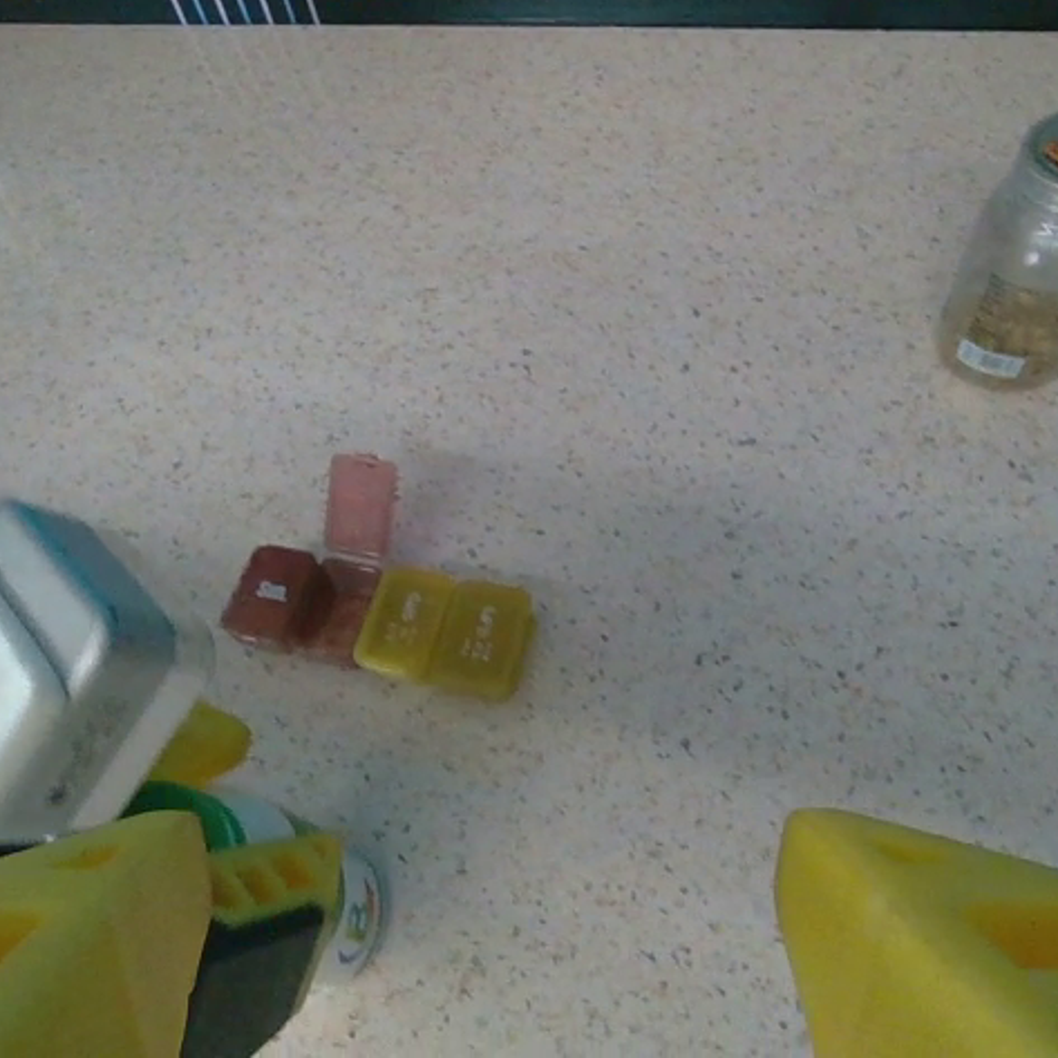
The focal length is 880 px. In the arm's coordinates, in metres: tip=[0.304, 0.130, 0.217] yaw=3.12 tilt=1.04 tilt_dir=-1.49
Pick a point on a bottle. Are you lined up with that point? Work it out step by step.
Bottle: pixel (1052, 235)
Where the gripper would land, going straight down: (610, 1006)
Error right in the image ≈ 0.169 m
Error up in the image ≈ 0.214 m
Image right, in the arm's axes = (cos(yaw), sin(yaw)) = (cos(3.12), sin(3.12)) = (-1.000, 0.022)
Image up, in the arm's axes = (-sin(yaw), cos(yaw)) = (-0.022, -1.000)
Move = error right × image right + error up × image up = 0.169 × (-1.000, 0.022) + 0.214 × (-0.022, -1.000) = (-0.174, -0.210) m
New position = tip + move = (0.304, 0.130) + (-0.174, -0.210) = (0.130, -0.080) m
Distance to move = √((-0.174)² + (-0.210)²) = 0.273 m
Lined up (within 0.02 m)? 0.273 ≥ 0.02, so no
